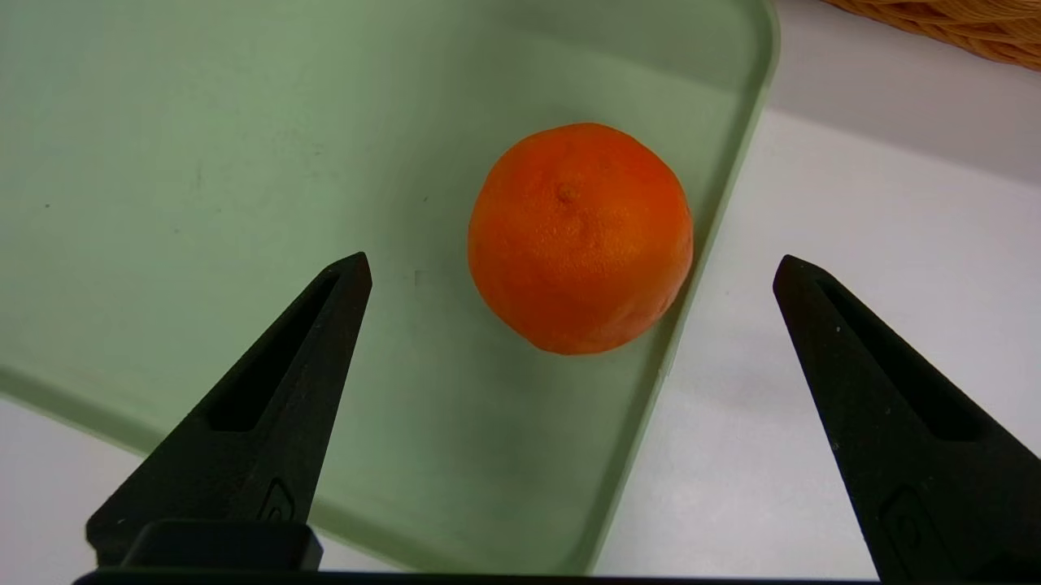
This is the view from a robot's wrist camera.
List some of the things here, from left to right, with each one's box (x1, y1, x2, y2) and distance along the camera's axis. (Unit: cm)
1. green tray: [0, 0, 777, 574]; 23.8 cm
2. orange fruit: [468, 124, 693, 354]; 14.5 cm

